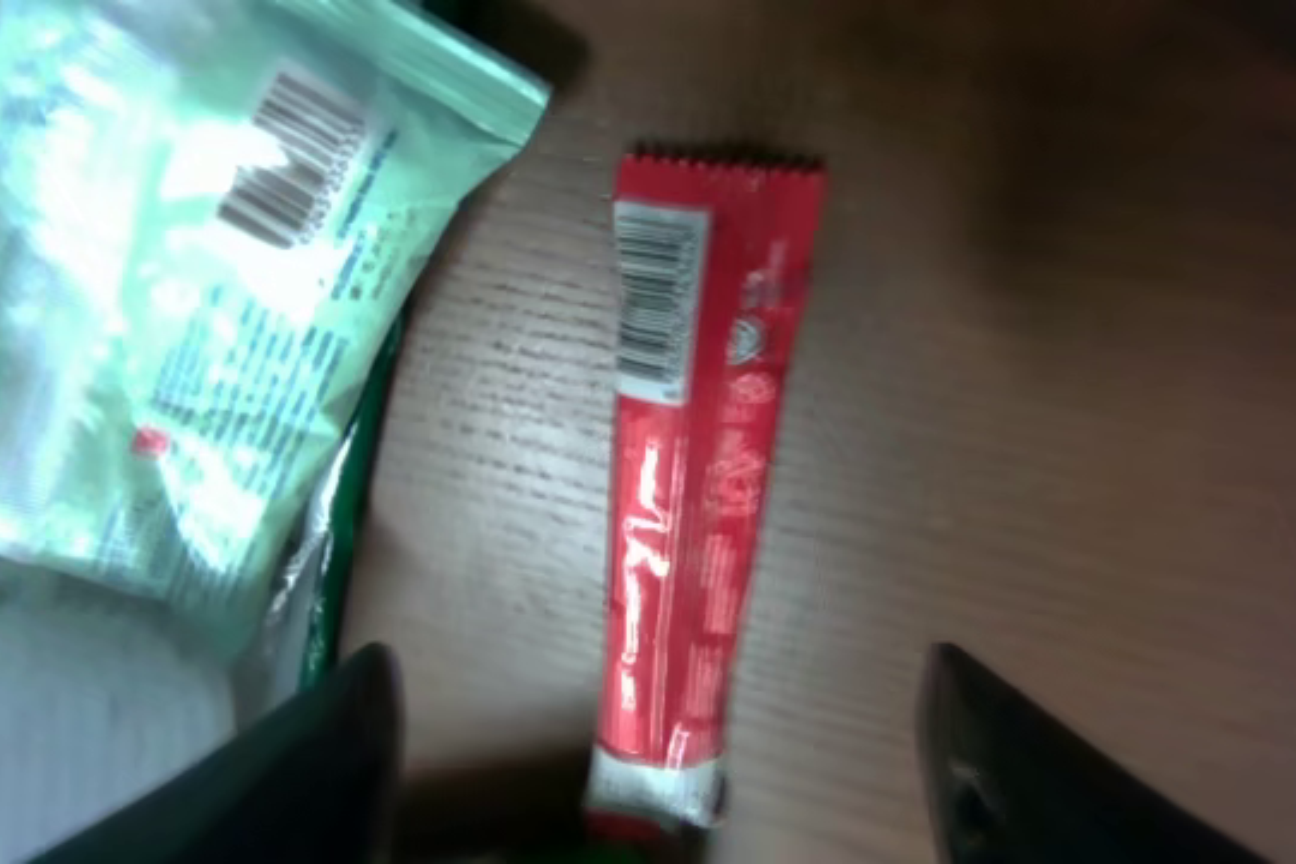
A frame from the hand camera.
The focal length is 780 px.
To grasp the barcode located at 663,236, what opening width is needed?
1.3 cm.
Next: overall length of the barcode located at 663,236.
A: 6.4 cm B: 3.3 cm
B
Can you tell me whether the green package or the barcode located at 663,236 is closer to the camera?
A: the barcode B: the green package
B
